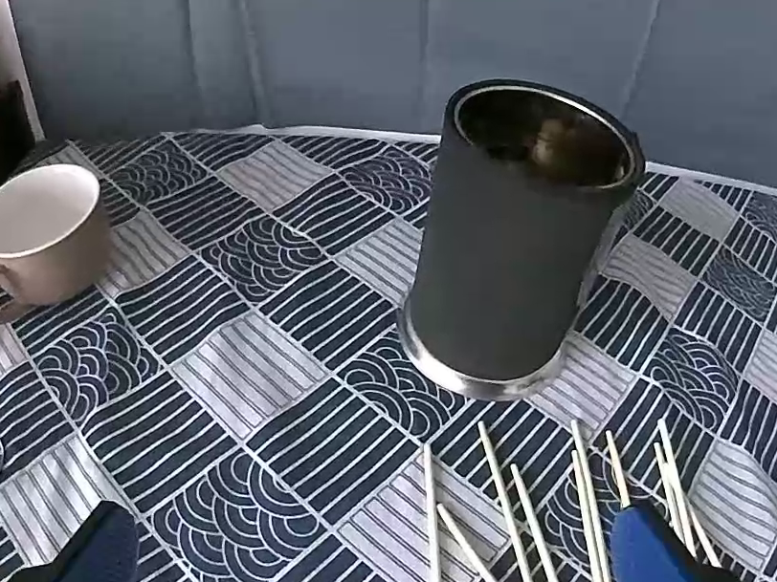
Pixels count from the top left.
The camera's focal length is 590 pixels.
Q: The dark cylindrical holder seen at (541, 217) doesn't move. Which way, right or left, does the beige mug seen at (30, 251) need to travel in the image to reach it?
A: Right
Q: Would you say the dark cylindrical holder seen at (541, 217) is narrower than 20 centimetres? (yes/no)
A: Yes
